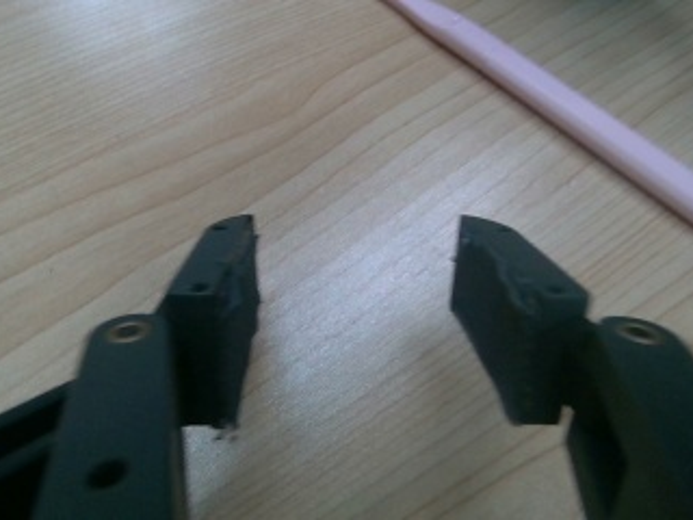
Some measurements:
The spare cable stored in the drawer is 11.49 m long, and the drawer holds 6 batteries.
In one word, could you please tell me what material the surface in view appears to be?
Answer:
Wood
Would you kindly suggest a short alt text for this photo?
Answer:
Open black gripper near a slim pink object
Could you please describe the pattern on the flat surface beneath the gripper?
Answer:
Fine, gently curving grain lines
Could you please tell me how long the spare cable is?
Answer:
The spare cable is 11.49 m long.
What's the range from the camera to point 360,423 (meters)?
Answer:
0.11
